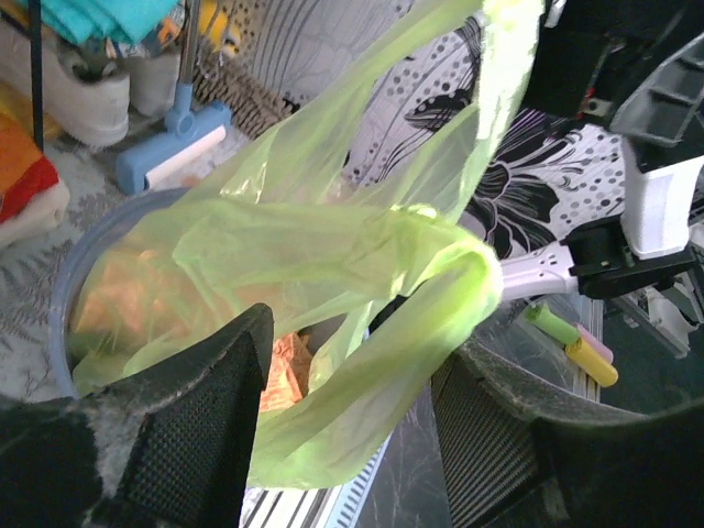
Is point (286, 42) out past 200 cm from the camera?
Answer: No
For this image, determine the depth of point (103, 242).
Answer: 31.1 cm
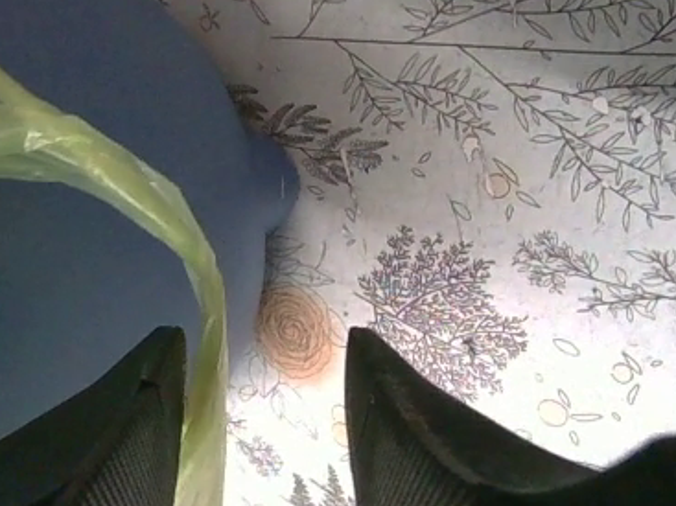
Is point (238, 92) out past 40 cm from the camera?
Answer: No
For this image, determine the depth of point (330, 367).
Answer: 26.8 cm
